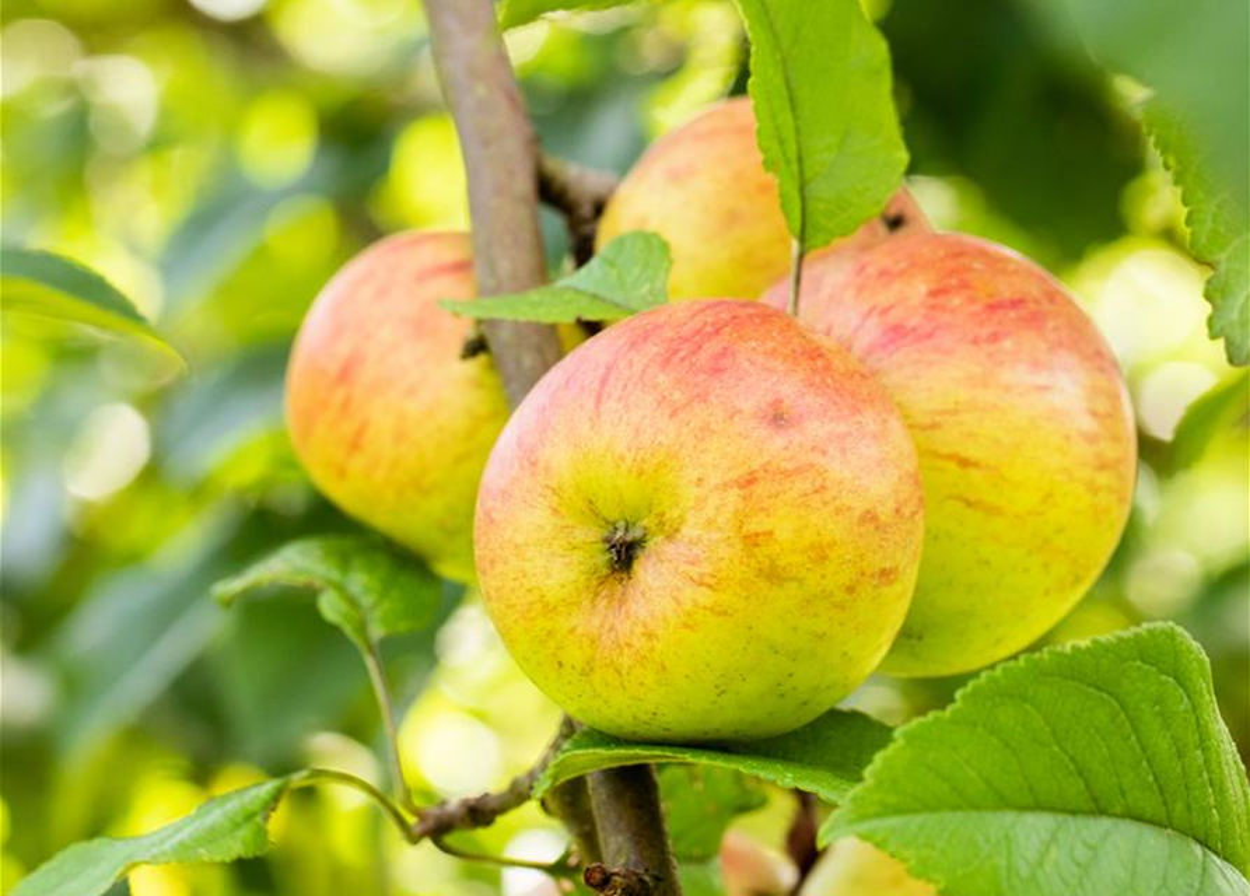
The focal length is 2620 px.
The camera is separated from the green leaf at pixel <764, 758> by 40.6cm.
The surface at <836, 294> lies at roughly 45.9cm from the camera.
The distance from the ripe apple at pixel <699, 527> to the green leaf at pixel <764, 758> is 4.0cm.
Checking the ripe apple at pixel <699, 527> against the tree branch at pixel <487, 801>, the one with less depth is the ripe apple.
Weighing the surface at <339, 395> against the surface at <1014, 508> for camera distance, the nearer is the surface at <1014, 508>.
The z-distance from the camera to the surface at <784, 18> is 42.8cm.
